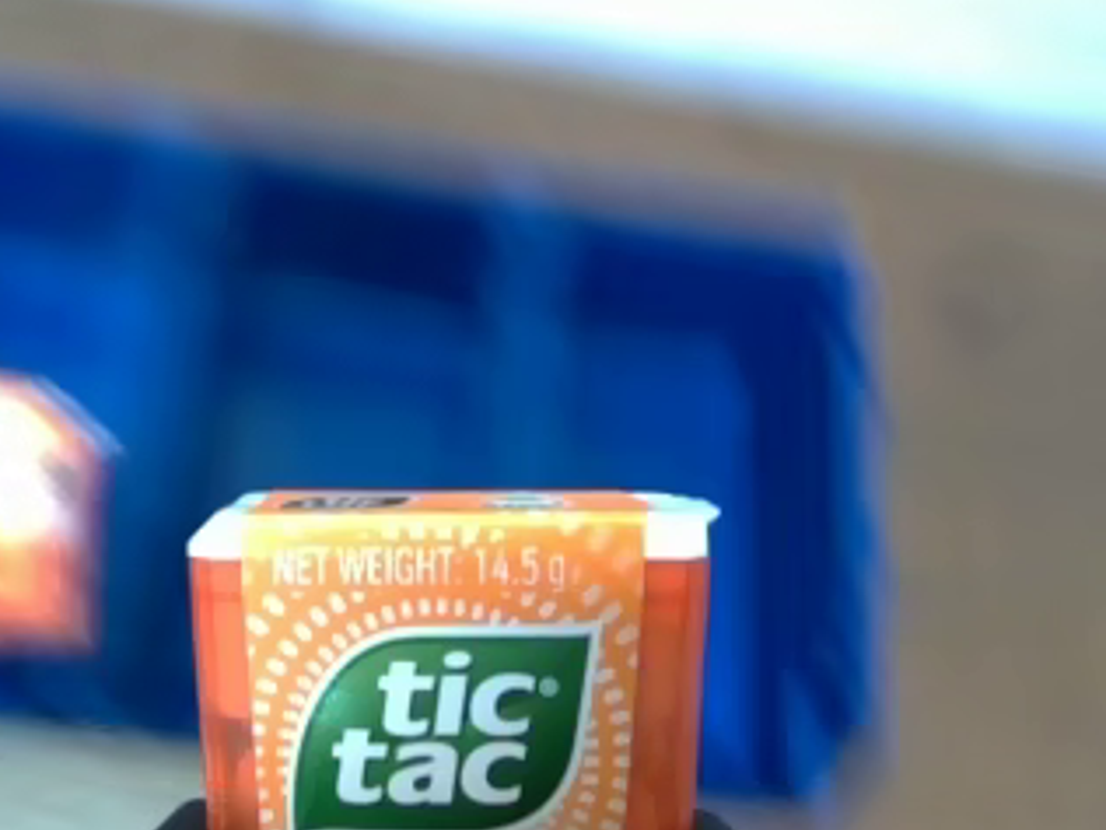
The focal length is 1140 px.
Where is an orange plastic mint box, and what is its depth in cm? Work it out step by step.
Position in the image: (446, 635)
Opposite edges: (208, 791), (694, 791)
Span in the image = 694 − 208 = 486 px
True span ≈ 3.4 cm
Distance from the camera = focal length × true span / span in the image = 1140 × 3.4 / 486 = 8.0 cm
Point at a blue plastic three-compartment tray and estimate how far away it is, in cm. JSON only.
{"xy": [330, 313], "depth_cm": 38.0}
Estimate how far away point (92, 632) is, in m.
0.32
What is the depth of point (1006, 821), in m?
0.37
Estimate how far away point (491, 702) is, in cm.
7.9
